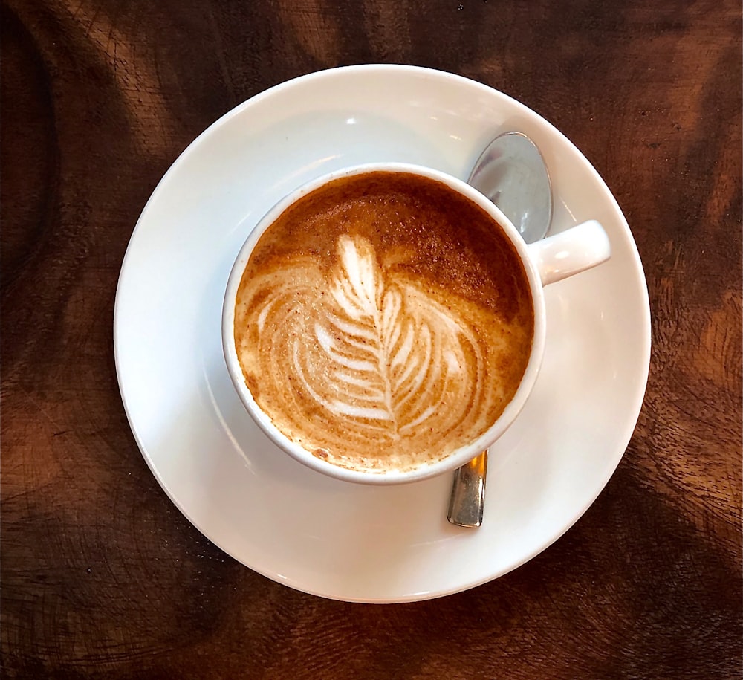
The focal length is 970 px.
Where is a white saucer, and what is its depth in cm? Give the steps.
Pixel: (292, 493)
Endpoints: (192, 147), (548, 545)
Size in the image = √((548 − 192)² + (545 − 147)²) = 534 px
True size ≈ 15.6 cm
Distance from the camera = focal length × true size / size in the image = 970 × 15.6 / 534 = 28.3 cm
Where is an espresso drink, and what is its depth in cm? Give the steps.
Pixel: (384, 320)
Endpoints: (273, 421), (493, 220)
Size in the image = √((493 − 273)² + (421 − 220)²) = 298 px
True size ≈ 8.6 cm
Distance from the camera = focal length × true size / size in the image = 970 × 8.6 / 298 = 28.0 cm
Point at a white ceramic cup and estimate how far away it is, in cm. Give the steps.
Pixel: (537, 273)
Endpoints: (237, 392), (608, 243)
Size in the image = √((608 − 237)² + (392 − 243)²) = 400 px
True size ≈ 11.0 cm
Distance from the camera = focal length × true size / size in the image = 970 × 11.0 / 400 = 26.7 cm
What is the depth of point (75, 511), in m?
0.314
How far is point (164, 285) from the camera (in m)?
0.280
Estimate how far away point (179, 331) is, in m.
0.282
